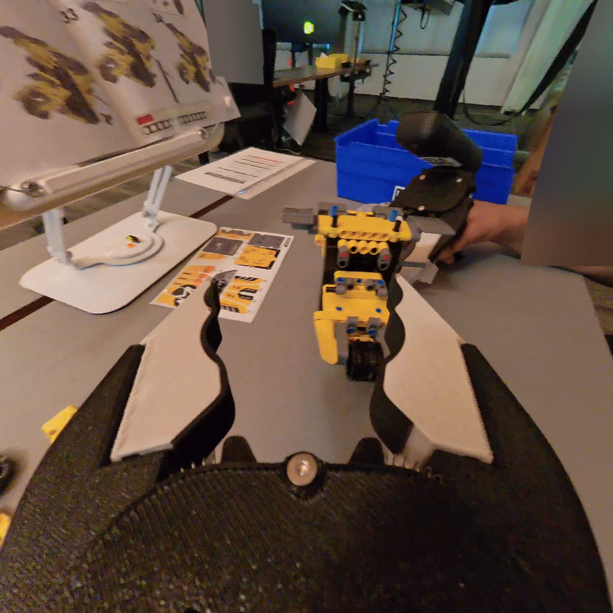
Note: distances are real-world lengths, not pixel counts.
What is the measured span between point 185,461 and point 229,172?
67.6 centimetres

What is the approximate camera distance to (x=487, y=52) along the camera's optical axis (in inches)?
184.21

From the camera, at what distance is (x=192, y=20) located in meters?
0.310

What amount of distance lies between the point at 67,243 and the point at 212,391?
482 millimetres

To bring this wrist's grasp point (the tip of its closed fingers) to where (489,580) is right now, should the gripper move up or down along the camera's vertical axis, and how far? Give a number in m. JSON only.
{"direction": "down", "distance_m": 0.056}

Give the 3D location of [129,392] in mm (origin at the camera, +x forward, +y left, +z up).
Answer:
(72, 50, -24)

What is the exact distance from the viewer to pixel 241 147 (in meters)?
1.871

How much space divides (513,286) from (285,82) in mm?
2816

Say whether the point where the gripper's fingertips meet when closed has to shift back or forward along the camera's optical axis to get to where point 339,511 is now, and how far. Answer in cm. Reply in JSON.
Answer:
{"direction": "back", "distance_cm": 10.7}

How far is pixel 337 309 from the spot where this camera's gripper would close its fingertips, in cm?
5.4

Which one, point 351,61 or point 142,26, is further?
point 351,61

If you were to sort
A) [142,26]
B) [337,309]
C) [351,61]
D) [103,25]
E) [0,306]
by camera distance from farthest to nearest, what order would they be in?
[351,61], [0,306], [142,26], [103,25], [337,309]

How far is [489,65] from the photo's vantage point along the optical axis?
4712mm

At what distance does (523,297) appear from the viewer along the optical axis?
32.5 cm

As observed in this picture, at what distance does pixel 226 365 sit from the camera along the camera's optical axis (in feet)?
0.827

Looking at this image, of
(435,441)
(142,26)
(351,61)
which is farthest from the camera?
(351,61)

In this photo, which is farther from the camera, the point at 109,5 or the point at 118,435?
the point at 109,5

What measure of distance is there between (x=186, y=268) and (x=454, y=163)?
1.140ft

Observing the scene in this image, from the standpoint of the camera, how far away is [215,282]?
0.426 feet

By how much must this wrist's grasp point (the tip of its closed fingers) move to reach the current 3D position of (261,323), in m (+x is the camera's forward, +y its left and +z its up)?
(0.137, 0.051, -0.034)

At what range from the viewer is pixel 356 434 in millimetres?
209

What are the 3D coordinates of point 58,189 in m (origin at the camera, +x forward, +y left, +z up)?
(0.205, 0.197, 0.093)

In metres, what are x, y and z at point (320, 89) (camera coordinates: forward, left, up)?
(3.451, -0.186, 2.907)

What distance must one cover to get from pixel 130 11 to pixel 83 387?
35.6 cm

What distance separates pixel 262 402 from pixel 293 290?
0.148 meters

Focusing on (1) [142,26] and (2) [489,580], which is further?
(1) [142,26]

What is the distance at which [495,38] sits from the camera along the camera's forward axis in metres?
4.531
